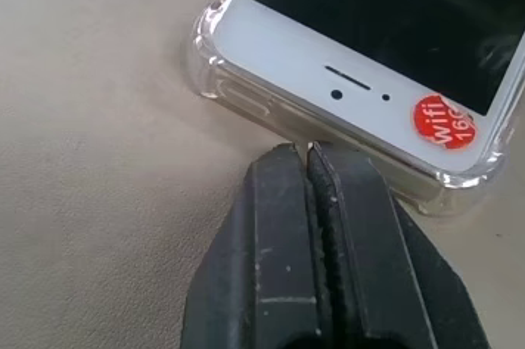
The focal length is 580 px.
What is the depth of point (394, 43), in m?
0.108
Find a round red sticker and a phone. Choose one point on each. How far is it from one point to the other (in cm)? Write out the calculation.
Round red sticker: pixel (443, 124), depth ≈ 9.9 cm
Phone: pixel (387, 22), depth ≈ 11.1 cm
Difference across the image ≈ 2.1 cm
Depth difference = 11.1 − 9.9 = 1.2 cm
Straight-line distance = √(difference across the image² + depth difference²) = √(2.1² + 1.2²) = 2.4 cm
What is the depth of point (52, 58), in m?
0.108
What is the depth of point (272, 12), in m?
0.109
